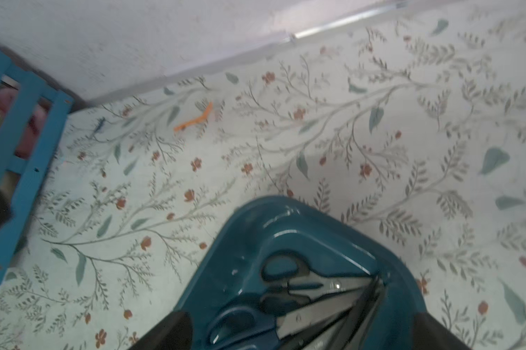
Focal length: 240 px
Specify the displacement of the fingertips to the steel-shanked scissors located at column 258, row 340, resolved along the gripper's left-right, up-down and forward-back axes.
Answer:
Left: 3.6 cm, down: 11.2 cm and forward: 6.8 cm.
